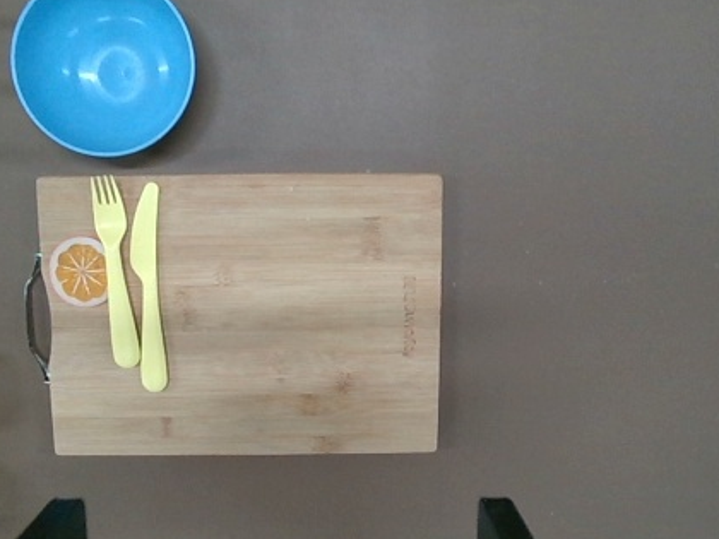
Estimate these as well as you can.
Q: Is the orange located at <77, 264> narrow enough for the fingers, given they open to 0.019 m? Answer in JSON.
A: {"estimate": false}
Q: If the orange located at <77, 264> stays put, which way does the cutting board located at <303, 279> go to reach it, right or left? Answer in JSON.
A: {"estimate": "left"}
